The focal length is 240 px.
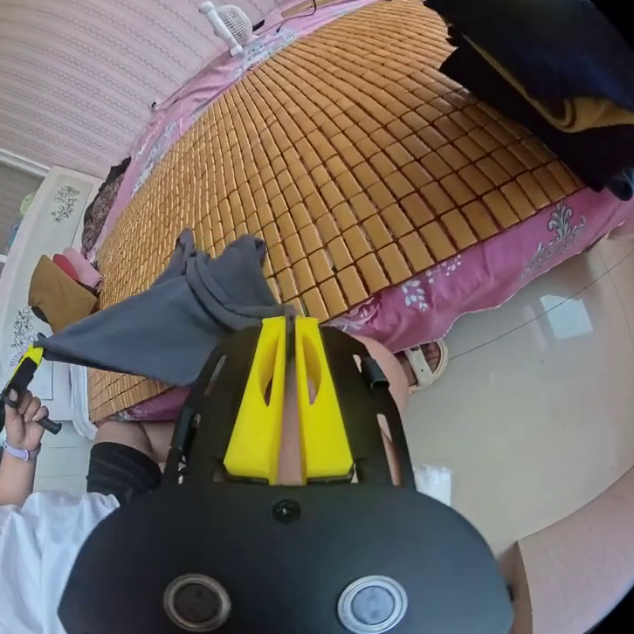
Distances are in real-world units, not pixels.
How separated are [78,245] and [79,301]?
3.042 feet

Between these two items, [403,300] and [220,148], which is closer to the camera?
[403,300]

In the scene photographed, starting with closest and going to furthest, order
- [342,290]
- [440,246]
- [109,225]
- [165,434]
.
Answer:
[440,246]
[342,290]
[165,434]
[109,225]

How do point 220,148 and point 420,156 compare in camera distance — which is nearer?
point 420,156

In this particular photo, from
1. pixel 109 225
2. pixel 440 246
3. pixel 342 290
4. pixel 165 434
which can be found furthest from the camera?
pixel 109 225

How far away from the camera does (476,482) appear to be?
473 millimetres

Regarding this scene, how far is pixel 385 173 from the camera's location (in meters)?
0.231

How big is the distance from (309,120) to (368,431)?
1.321ft

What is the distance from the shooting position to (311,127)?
0.964ft

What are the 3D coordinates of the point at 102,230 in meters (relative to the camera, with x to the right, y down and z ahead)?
(-1.042, -0.433, 0.866)

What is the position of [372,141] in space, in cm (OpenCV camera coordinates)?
(7.1, -20.7, 24.6)

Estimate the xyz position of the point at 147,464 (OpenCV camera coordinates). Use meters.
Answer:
(-0.356, 0.320, 0.387)

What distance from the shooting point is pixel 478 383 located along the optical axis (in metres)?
0.533

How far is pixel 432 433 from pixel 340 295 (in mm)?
529

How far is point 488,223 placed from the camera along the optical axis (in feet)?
0.581

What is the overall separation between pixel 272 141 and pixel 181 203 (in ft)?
0.854

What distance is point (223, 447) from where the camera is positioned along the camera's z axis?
2.32 inches

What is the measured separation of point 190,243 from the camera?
1.192 feet

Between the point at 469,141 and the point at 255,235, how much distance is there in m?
0.276

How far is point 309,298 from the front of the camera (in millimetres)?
248

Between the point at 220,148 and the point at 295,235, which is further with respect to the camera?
the point at 220,148

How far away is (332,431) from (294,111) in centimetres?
45.4

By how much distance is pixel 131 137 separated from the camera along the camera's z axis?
43.32 inches
